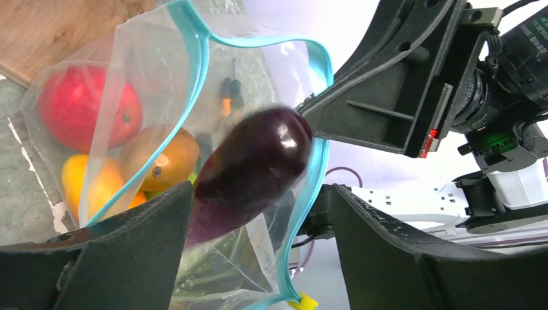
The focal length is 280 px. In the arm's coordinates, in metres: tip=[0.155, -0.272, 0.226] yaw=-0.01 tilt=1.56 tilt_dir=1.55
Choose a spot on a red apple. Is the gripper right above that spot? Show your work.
Red apple: at (71, 95)
Where the gripper would land: (239, 196)
Offset right in the image ≈ -0.071 m
Offset up in the image ≈ 0.096 m
Image right, in the arm's axes = (cos(yaw), sin(yaw)) = (cos(-0.01), sin(-0.01)) = (1.000, -0.010)
Image up, in the arm's axes = (-sin(yaw), cos(yaw)) = (0.010, 1.000)
Move = offset right × image right + offset up × image up = -0.071 × (1.000, -0.010) + 0.096 × (0.010, 1.000) = (-0.070, 0.097) m
Goal = tip + move = (0.155, -0.272) + (-0.070, 0.097) = (0.085, -0.175) m
Length of the move = √((-0.070)² + 0.097²) = 0.120 m
Lined up (within 0.02 m)? 0.120 ≥ 0.02, so no
